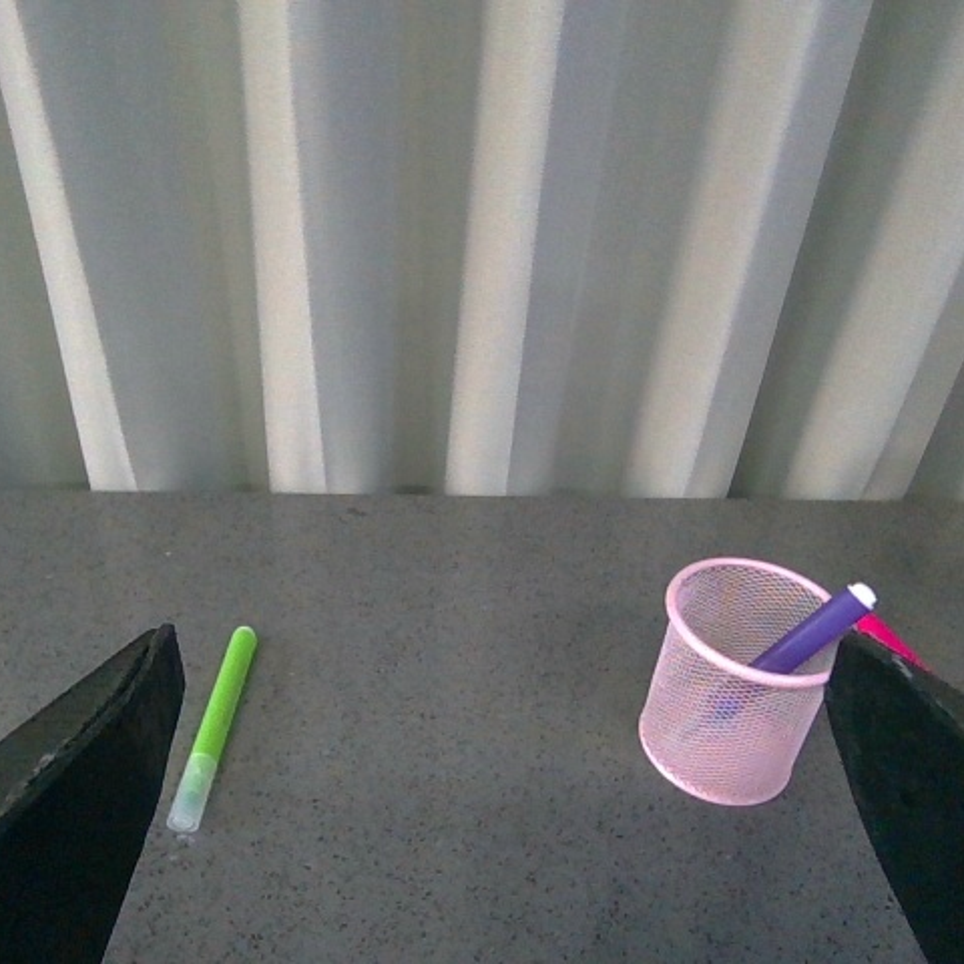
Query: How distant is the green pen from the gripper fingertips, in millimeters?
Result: 344 mm
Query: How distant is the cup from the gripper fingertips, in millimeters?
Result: 322 mm
